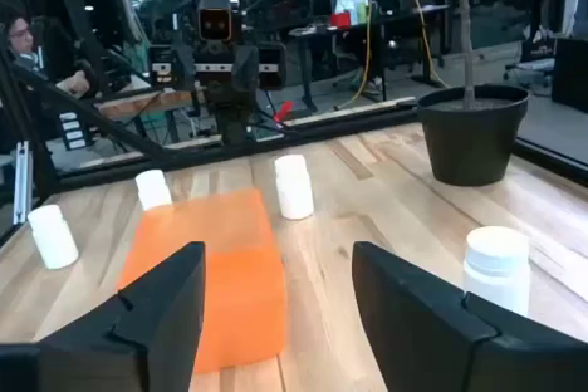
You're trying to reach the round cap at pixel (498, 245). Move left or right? right
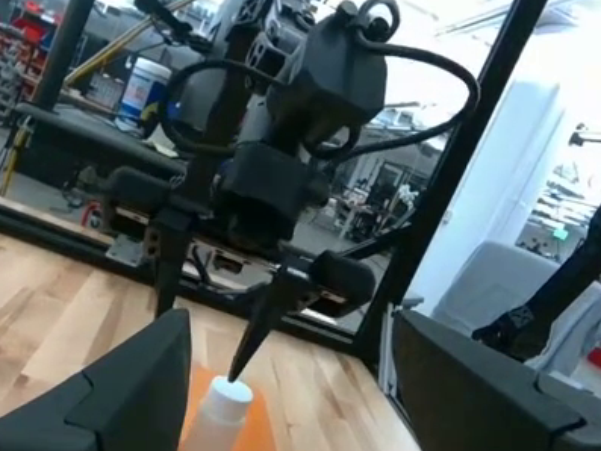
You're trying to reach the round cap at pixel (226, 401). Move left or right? left
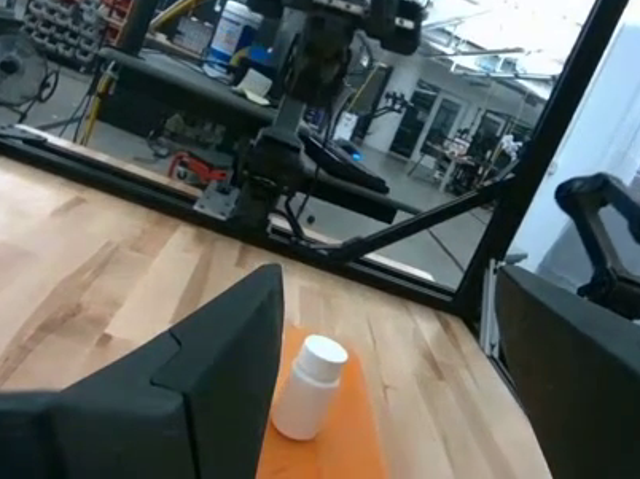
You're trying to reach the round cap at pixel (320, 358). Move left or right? left
